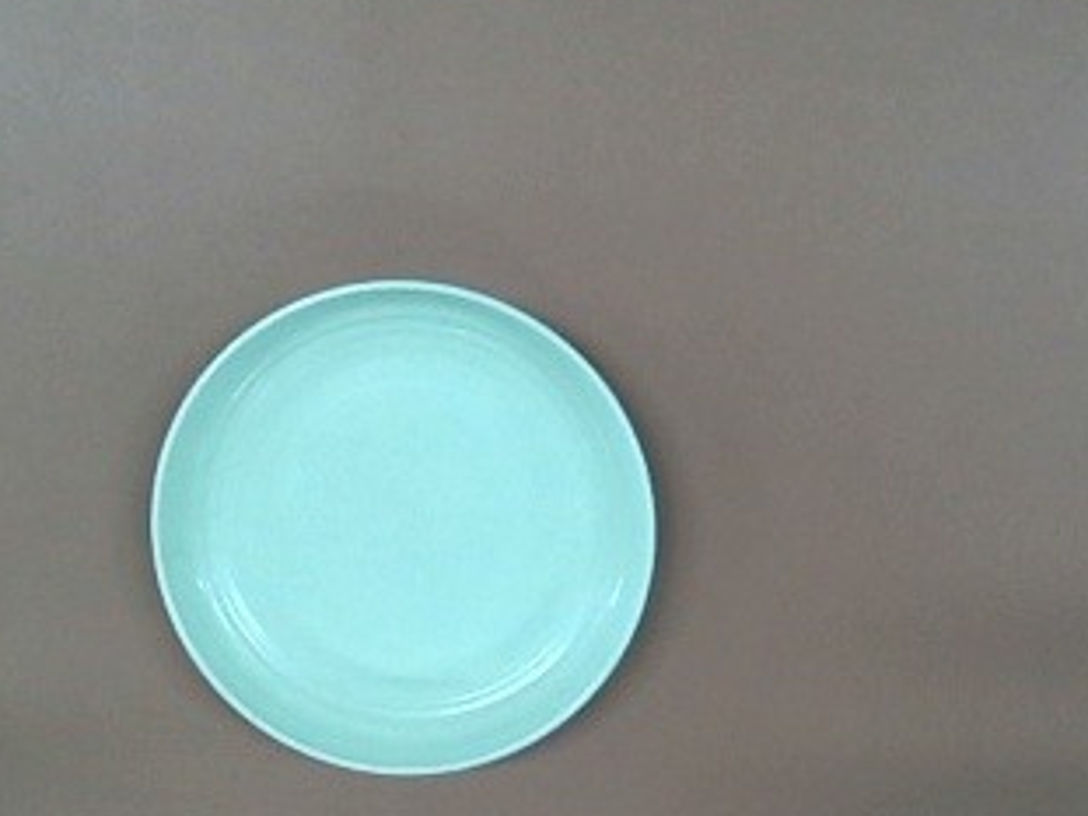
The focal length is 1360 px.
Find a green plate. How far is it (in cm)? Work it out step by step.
Position in the image: (404, 523)
Endpoints: (152, 527), (652, 527)
Span in the image = 652 - 152 = 500 px
Actual span: about 19.8 cm
Distance from the camera = focal length * actual span / span in the image = 1360 * 19.8 / 500 = 53.9 cm
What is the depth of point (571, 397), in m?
0.530
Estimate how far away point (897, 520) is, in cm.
55.2
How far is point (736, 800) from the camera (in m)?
0.575
